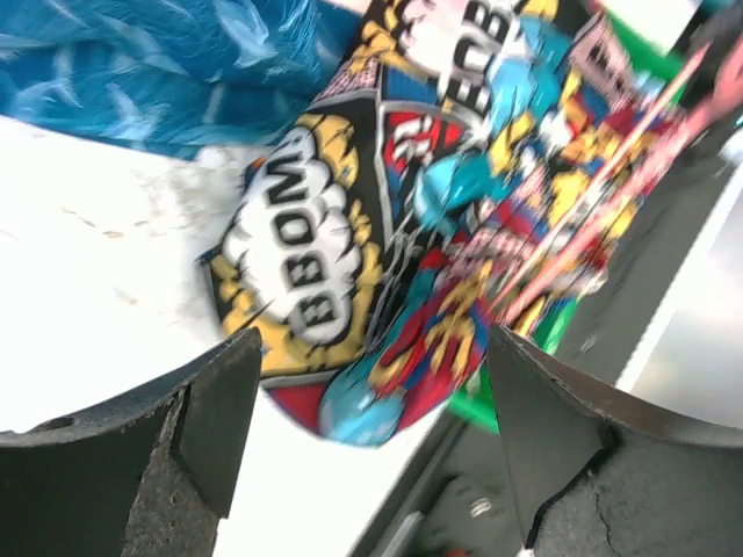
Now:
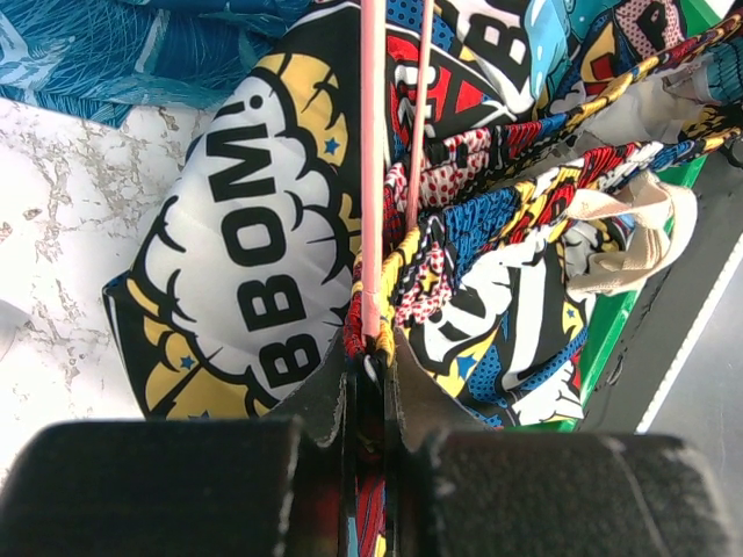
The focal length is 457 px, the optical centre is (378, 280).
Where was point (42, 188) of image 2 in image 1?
[146, 205]
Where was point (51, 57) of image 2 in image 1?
[151, 118]
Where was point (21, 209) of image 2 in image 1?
[133, 221]
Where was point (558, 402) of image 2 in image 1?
hidden
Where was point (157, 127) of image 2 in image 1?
[221, 159]
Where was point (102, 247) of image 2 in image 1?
[184, 245]
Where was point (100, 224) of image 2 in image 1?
[182, 230]
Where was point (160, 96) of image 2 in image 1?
[223, 138]
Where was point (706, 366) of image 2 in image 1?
[679, 336]
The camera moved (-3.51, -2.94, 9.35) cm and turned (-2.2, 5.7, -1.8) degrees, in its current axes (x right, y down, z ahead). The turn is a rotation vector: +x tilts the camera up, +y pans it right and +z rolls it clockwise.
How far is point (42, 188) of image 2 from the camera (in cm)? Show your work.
In image 1: (146, 205)
Lens distortion: small
With the camera's turn undone = (146, 205) rotated by (2.2, -5.7, 1.8) degrees = (86, 173)
Shift in x = 86 − 42 = 44 px
Pixels from centre = 86 − 378 = -292 px
Depth = (focal length × move right − pixels from centre × move ahead) / shift = (457 × (-3.51) − (-292) × 9.35) / 44 = (-1604.07 − (-2730.2)) / 44 = 1126.13 / 44 = 25.6 cm
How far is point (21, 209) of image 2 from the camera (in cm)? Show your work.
In image 1: (133, 221)
Lens distortion: small
With the camera's turn undone = (133, 221) rotated by (2.2, -5.7, 1.8) degrees = (72, 190)
Shift in x = 72 − 21 = 51 px
Pixels from centre = 72 − 378 = -306 px
Depth = (focal length × move right − pixels from centre × move ahead) / shift = (457 × (-3.51) − (-306) × 9.35) / 51 = (-1604.07 − (-2861.1)) / 51 = 1257.03 / 51 = 24.6 cm
